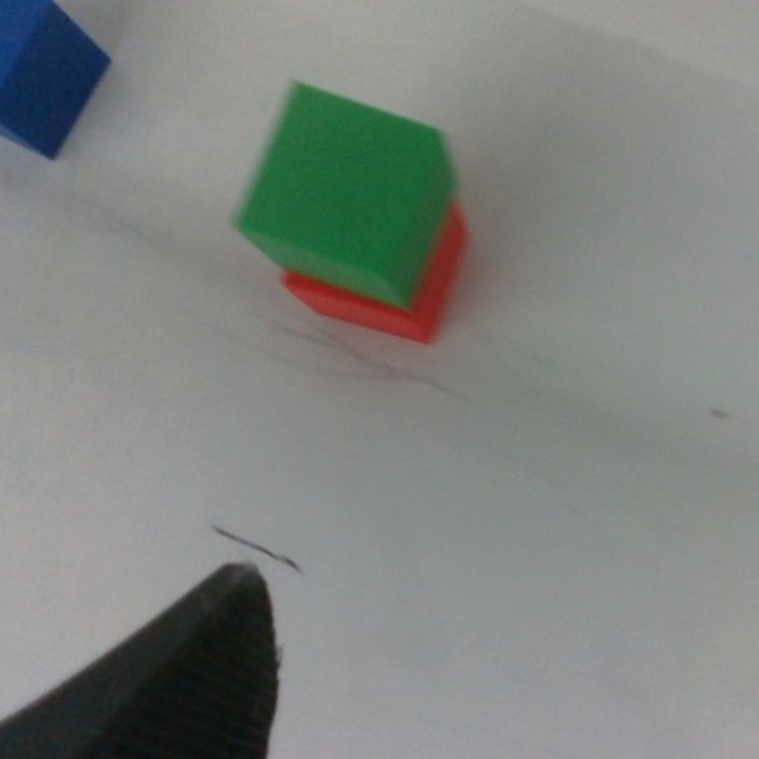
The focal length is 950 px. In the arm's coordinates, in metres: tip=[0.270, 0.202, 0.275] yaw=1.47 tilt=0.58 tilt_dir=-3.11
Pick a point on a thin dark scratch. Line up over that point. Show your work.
Thin dark scratch: pixel (218, 528)
Going straight down, the gripper lands at: (584, 606)
Offset right in the picture ≈ -0.149 m
Offset up in the picture ≈ 0.030 m
Picture right, in the arm's axes = (cos(yaw), sin(yaw)) = (cos(1.47), sin(1.47)) = (0.101, 0.995)
Picture up, in the arm's axes = (-sin(yaw), cos(yaw)) = (-0.995, 0.101)
Move = offset right · picture right + offset up · picture up = -0.149 · (0.101, 0.995) + 0.030 · (-0.995, 0.101) = (-0.045, -0.145) m
New position = tip + move = (0.270, 0.202) + (-0.045, -0.145) = (0.225, 0.057) m
Length of the move = √((-0.045)² + (-0.145)²) = 0.152 m
Lined up already (within 0.02 m)? 0.152 ≥ 0.02, so no
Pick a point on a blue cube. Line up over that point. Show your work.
Blue cube: pixel (7, 62)
Going straight down, the gripper lands at: (584, 606)
Offset right in the picture ≈ -0.223 m
Offset up in the picture ≈ 0.206 m
Picture right, in the arm's axes = (cos(yaw), sin(yaw)) = (cos(1.47), sin(1.47)) = (0.101, 0.995)
Picture up, in the arm's axes = (-sin(yaw), cos(yaw)) = (-0.995, 0.101)
Move = offset right · picture right + offset up · picture up = -0.223 · (0.101, 0.995) + 0.206 · (-0.995, 0.101) = (-0.227, -0.201) m
New position = tip + move = (0.270, 0.202) + (-0.227, -0.201) = (0.043, 0.001) m
Length of the move = √((-0.227)² + (-0.201)²) = 0.303 m
Lined up already (within 0.02 m)? 0.303 ≥ 0.02, so no
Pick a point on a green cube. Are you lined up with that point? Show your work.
Green cube: pixel (353, 188)
Going straight down, the gripper lands at: (584, 606)
Offset right in the picture ≈ -0.071 m
Offset up in the picture ≈ 0.130 m
Picture right, in the arm's axes = (cos(yaw), sin(yaw)) = (cos(1.47), sin(1.47)) = (0.101, 0.995)
Picture up, in the arm's axes = (-sin(yaw), cos(yaw)) = (-0.995, 0.101)
Move = offset right · picture right + offset up · picture up = -0.071 · (0.101, 0.995) + 0.130 · (-0.995, 0.101) = (-0.137, -0.058) m
New position = tip + move = (0.270, 0.202) + (-0.137, -0.058) = (0.133, 0.144) m
Length of the move = √((-0.137)² + (-0.058)²) = 0.149 m
Lined up (within 0.02 m)? 0.149 ≥ 0.02, so no
